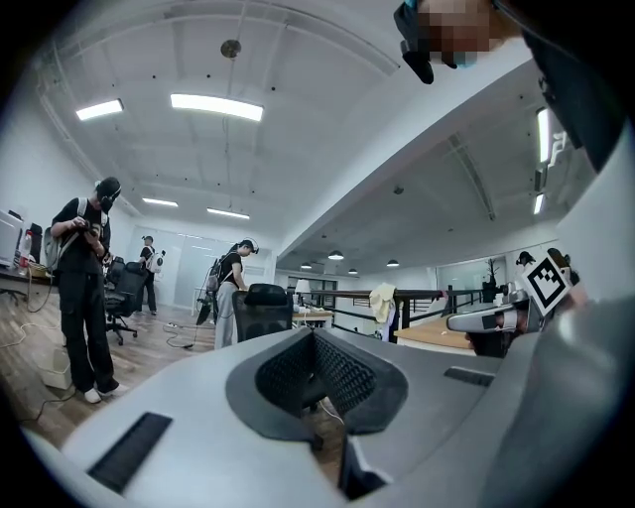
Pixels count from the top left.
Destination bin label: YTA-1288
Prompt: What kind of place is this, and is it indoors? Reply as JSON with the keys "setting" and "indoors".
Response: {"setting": "open office or lab-style workspace", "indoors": true}

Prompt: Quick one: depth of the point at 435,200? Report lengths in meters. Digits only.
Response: 2.84

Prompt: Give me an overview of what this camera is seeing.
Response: A wide fisheye view shows a bright indoor workspace with white walls, ceiling lights, desks and office chairs. Several people in dark tops are standing around, some wearing headgear and backpacks. Part of a grey and black device fills the foreground, and a black-and-white square marker is visible on the right.

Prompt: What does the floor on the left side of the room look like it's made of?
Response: It looks like wood or wood-effect planks.

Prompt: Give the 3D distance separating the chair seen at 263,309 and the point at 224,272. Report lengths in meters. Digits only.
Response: 0.90

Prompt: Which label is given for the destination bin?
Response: YTA-1288

